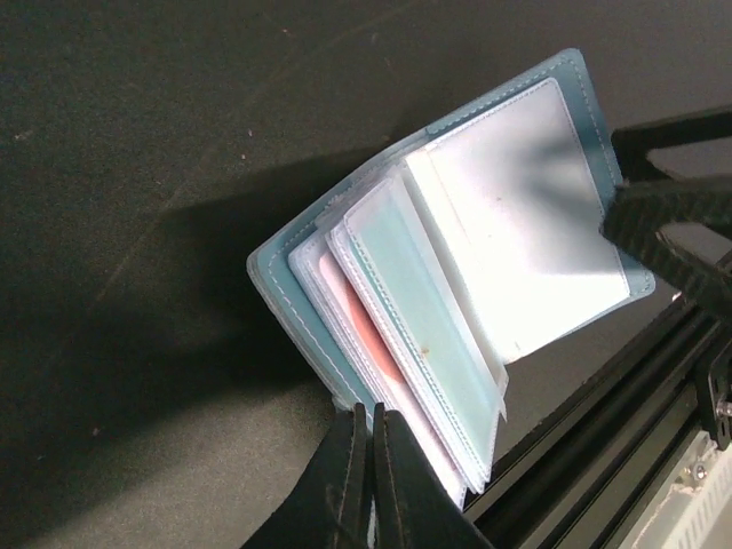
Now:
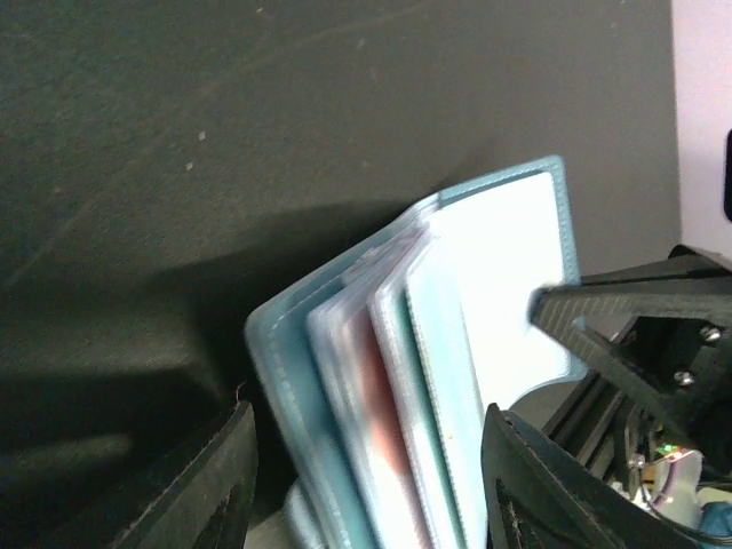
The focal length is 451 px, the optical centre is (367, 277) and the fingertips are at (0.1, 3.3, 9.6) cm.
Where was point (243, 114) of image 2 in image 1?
[279, 112]
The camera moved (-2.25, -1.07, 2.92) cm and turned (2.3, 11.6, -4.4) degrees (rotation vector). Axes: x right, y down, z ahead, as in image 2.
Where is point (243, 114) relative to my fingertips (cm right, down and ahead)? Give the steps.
Same point in image 1: (279, 112)
Lens distortion: small
With the camera's turn undone = (279, 112) rotated by (-2.3, -11.6, 4.4) degrees = (194, 113)
Parallax in x = 194 - 243 = -49 px
Pixels from centre = 194 - 367 = -173 px
Depth = (focal length * move right - pixels from centre * move ahead) / parallax = (451 * (-2.25) - (-173) * 2.92) / (-49) = (-1014.75 - (-505.16)) / (-49) = -509.59 / (-49) = 10.4 cm
Right of the camera = (x - centre x) * depth / focal length = (243 - 367) * 10.4 / 451 = -2.9 cm
Down from the camera = (y - centre y) * depth / focal length = (114 - 277) * 10.4 / 451 = -3.8 cm
Offset = (right, down, depth) - fingertips = (-2.9, -3.8, 10.4) - (0.1, 3.3, 9.6) = (-3.0, -7.1, 0.8) cm
If I closed now, would that point be between the fingertips? no
